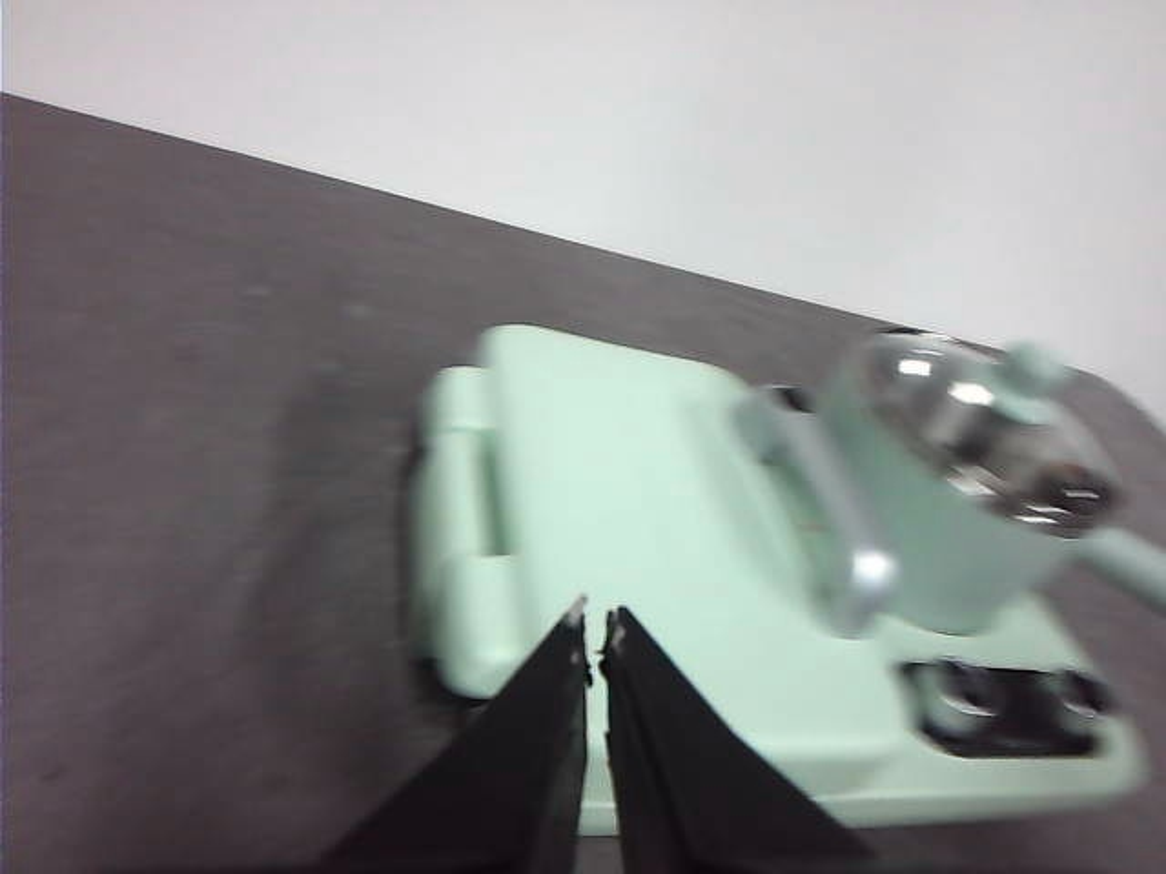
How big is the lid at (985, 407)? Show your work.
Real size ≈ 14.5 cm
Edges: (890, 331), (1111, 507)
Size in the image = √((1111 − 890)² + (507 − 331)²) = 283 px
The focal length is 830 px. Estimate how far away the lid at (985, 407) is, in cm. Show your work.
Distance = focal length × real size ÷ size in the image = 830 × 14.5 ÷ 283 = 42.5 cm
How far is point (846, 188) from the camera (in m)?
0.818
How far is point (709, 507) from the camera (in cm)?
38.6
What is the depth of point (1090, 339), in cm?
104.1
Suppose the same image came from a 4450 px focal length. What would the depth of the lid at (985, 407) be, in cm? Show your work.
Distance = focal length × real size ÷ size in the image = 4450 × 14.5 ÷ 283 = 228.0 cm
